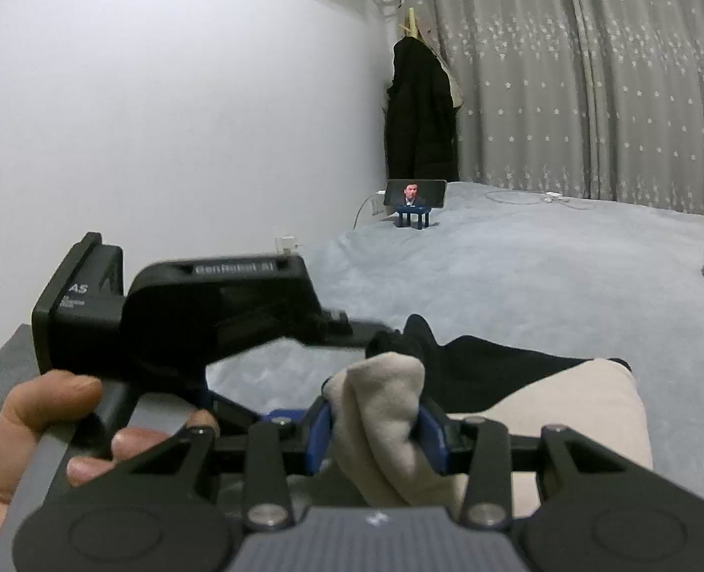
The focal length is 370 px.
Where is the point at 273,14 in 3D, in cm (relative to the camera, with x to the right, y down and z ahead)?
(-37.5, -123.6, 131.7)

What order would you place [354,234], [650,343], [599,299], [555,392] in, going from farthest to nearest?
[354,234]
[599,299]
[650,343]
[555,392]

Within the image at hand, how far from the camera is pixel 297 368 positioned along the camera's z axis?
32.6 centimetres

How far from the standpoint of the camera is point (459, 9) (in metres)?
1.93

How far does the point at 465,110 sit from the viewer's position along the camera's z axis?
2.18 m

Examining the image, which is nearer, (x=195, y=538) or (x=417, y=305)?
(x=195, y=538)

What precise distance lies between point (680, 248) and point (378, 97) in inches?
83.23

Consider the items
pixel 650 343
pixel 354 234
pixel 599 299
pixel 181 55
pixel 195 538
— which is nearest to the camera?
pixel 195 538

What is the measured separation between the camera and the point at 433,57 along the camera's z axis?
6.491 ft

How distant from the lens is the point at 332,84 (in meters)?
1.78

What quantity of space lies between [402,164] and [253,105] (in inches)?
44.29

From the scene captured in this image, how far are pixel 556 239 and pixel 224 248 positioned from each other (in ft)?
3.52

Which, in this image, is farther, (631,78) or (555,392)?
(631,78)

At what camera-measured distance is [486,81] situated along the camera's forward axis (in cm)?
202.3

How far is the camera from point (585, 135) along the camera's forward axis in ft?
6.03

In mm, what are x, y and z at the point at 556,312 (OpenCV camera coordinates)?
(235, 27, 379)

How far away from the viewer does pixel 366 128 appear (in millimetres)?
2136

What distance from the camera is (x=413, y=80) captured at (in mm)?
1987

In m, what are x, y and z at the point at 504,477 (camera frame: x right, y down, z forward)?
(0.031, 0.038, 0.063)

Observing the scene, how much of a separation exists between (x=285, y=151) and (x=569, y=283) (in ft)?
4.48

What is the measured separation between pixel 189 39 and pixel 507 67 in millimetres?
1880

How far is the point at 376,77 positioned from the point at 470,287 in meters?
2.21

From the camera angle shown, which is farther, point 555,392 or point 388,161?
point 388,161
